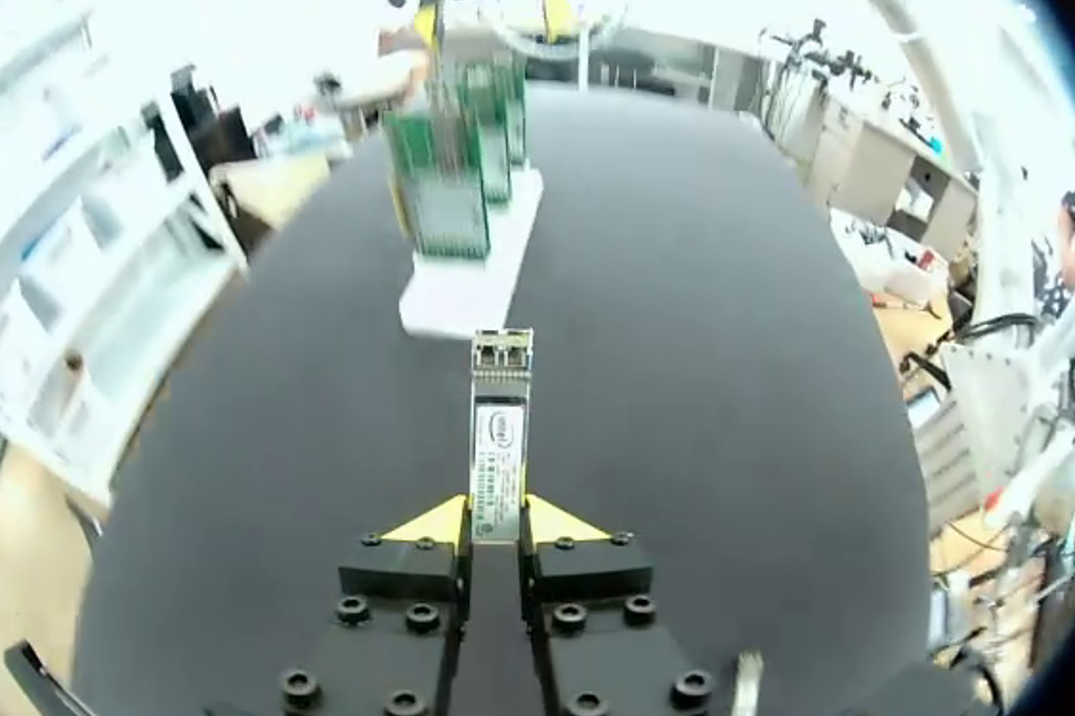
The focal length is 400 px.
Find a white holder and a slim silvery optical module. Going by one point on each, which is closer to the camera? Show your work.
White holder: at (451, 300), depth ≈ 31.5 cm
Slim silvery optical module: at (503, 354), depth ≈ 9.8 cm
Compare the depths: 9.8 < 31.5
Closer to the camera: slim silvery optical module
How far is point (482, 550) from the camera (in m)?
0.20
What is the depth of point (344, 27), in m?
2.02
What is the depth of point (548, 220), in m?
0.38
